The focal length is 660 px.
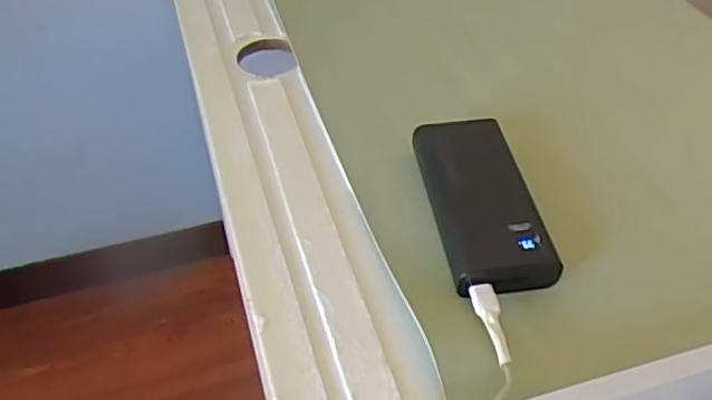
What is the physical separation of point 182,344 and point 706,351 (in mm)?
1076

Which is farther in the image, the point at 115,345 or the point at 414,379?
the point at 115,345

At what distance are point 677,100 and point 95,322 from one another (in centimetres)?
110.4

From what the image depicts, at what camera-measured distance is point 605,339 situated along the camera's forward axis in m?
0.420

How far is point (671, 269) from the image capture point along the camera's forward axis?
438 millimetres

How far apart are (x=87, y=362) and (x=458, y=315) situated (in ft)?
3.246

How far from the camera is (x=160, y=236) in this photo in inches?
52.99

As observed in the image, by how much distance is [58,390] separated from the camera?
3.855ft

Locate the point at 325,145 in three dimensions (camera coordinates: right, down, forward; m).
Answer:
(-0.024, -0.043, 0.522)

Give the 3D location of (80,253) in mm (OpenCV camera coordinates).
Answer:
(-534, 103, 1285)

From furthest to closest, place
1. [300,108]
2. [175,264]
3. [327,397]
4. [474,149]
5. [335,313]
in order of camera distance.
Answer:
1. [175,264]
2. [300,108]
3. [474,149]
4. [335,313]
5. [327,397]

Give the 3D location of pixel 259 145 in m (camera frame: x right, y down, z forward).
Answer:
(-0.075, -0.042, 0.513)

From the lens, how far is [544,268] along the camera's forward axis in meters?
0.410

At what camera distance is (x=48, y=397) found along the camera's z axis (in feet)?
3.826

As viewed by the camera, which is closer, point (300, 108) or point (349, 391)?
point (349, 391)

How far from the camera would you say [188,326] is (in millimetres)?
1288

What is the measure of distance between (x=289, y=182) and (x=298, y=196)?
16 mm

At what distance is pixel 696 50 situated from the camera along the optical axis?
22.25 inches

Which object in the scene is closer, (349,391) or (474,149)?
(349,391)

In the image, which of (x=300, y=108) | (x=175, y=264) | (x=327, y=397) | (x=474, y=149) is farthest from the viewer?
(x=175, y=264)

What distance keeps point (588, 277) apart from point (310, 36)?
0.328 metres

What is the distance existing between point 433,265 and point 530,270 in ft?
0.207

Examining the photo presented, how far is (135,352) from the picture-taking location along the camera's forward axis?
48.52 inches
